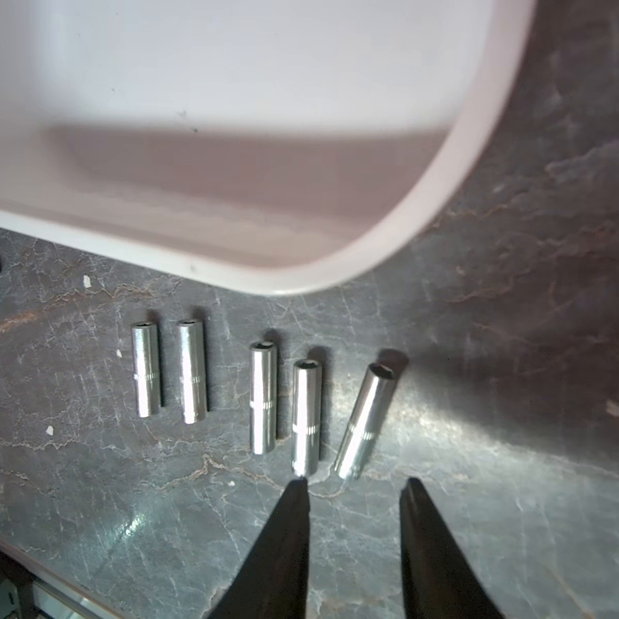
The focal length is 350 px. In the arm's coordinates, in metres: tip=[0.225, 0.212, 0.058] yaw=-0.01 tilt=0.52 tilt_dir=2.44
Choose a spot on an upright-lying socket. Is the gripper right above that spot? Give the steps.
Upright-lying socket: pixel (305, 418)
Spot straight below the gripper: (400, 422)
Gap right in the picture ≈ -0.038 m
Gap up in the picture ≈ -0.001 m
Picture right, in the arm's axes = (cos(yaw), sin(yaw)) = (cos(-0.01), sin(-0.01)) = (1.000, -0.010)
Picture up, in the arm's axes = (-sin(yaw), cos(yaw)) = (0.010, 1.000)
Move = gap right × picture right + gap up × picture up = -0.038 × (1.000, -0.010) + (-0.001) × (0.010, 1.000) = (-0.038, -0.001) m
Target = tip + move = (0.225, 0.212) + (-0.038, -0.001) = (0.187, 0.211) m
Length of the move = √((-0.038)² + (-0.001)²) = 0.038 m
Lined up (within 0.02 m)? 0.038 ≥ 0.02, so no
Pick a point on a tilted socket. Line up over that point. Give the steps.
Tilted socket: pixel (366, 421)
Spot straight below the gripper: (400, 422)
Gap right in the picture ≈ -0.011 m
Gap up in the picture ≈ 0.003 m
Picture right, in the arm's axes = (cos(yaw), sin(yaw)) = (cos(-0.01), sin(-0.01)) = (1.000, -0.010)
Picture up, in the arm's axes = (-sin(yaw), cos(yaw)) = (0.010, 1.000)
Move = gap right × picture right + gap up × picture up = -0.011 × (1.000, -0.010) + 0.003 × (0.010, 1.000) = (-0.011, 0.003) m
Target = tip + move = (0.225, 0.212) + (-0.011, 0.003) = (0.214, 0.215) m
Length of the move = √((-0.011)² + 0.003²) = 0.011 m
Lined up before moving (within 0.02 m)? 0.011 < 0.02, so yes
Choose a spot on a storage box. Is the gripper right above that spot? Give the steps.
Storage box: pixel (450, 177)
Spot straight below the gripper: (400, 422)
Gap right in the picture ≈ 0.025 m
Gap up in the picture ≈ 0.075 m
Picture right, in the arm's axes = (cos(yaw), sin(yaw)) = (cos(-0.01), sin(-0.01)) = (1.000, -0.010)
Picture up, in the arm's axes = (-sin(yaw), cos(yaw)) = (0.010, 1.000)
Move = gap right × picture right + gap up × picture up = 0.025 × (1.000, -0.010) + 0.075 × (0.010, 1.000) = (0.026, 0.075) m
Target = tip + move = (0.225, 0.212) + (0.026, 0.075) = (0.251, 0.287) m
Length of the move = √(0.026² + 0.075²) = 0.079 m
Lined up (within 0.02 m)? 0.079 ≥ 0.02, so no
